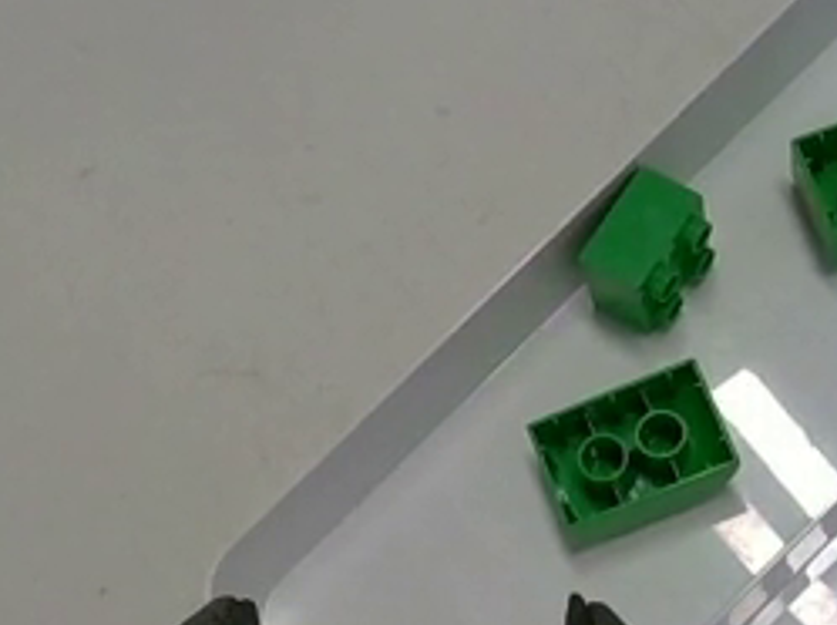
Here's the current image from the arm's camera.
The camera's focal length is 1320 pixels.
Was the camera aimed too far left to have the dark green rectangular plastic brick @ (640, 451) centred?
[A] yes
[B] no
[A]

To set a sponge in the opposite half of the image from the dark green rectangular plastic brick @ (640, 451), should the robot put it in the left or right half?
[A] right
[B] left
[B]

